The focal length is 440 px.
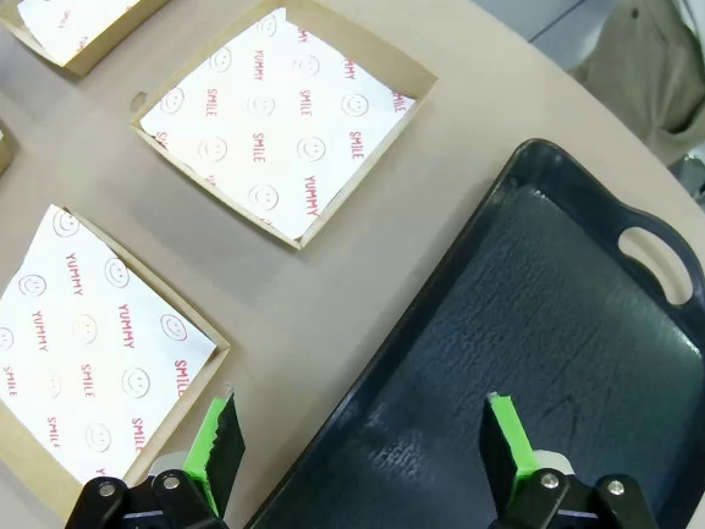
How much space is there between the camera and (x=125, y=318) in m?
0.23

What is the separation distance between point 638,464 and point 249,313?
29.1 centimetres

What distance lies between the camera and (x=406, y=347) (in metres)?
0.24

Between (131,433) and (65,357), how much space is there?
6.2 centimetres

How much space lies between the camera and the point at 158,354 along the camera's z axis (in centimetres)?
22.4

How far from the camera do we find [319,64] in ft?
0.92

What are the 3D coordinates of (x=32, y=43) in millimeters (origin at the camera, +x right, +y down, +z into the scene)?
(-256, -181, 257)

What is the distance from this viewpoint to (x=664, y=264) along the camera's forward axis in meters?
0.29

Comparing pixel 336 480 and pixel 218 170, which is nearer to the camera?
pixel 336 480

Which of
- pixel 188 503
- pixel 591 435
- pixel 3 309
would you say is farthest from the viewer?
pixel 591 435

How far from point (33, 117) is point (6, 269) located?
11.1cm

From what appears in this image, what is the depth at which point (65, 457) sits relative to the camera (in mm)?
207

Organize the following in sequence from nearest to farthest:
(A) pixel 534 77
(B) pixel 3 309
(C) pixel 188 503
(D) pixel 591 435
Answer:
(C) pixel 188 503
(B) pixel 3 309
(D) pixel 591 435
(A) pixel 534 77

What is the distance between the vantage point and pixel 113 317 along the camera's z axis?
0.738ft

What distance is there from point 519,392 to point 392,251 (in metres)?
0.12

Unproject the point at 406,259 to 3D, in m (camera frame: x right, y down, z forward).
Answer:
(0.032, -0.003, 0.263)

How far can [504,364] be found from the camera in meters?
0.25

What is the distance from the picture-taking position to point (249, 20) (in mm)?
265

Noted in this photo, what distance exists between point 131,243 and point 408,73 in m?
0.21

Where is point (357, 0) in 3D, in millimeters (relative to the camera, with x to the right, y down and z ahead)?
(3, -204, 301)

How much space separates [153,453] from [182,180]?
0.530 ft

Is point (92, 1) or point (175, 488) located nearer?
point (175, 488)

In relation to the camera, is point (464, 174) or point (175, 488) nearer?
point (175, 488)
